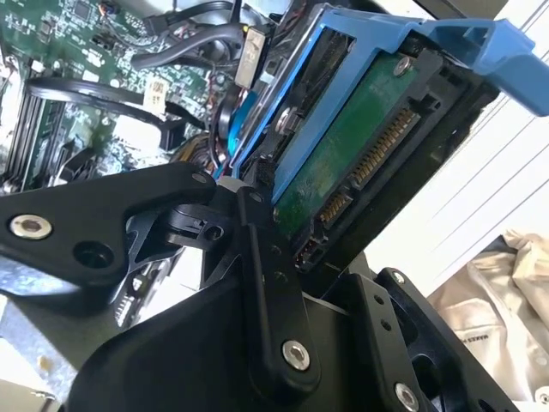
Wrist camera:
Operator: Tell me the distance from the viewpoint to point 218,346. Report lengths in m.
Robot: Roughly 0.066 m
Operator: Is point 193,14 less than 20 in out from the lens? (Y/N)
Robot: Y
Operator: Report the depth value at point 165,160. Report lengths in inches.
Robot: Roughly 14.4 in
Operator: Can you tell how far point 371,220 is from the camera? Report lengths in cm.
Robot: Roughly 9.8 cm
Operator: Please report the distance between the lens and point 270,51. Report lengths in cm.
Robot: Roughly 24.2 cm
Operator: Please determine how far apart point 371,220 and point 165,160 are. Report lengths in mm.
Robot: Roughly 309 mm
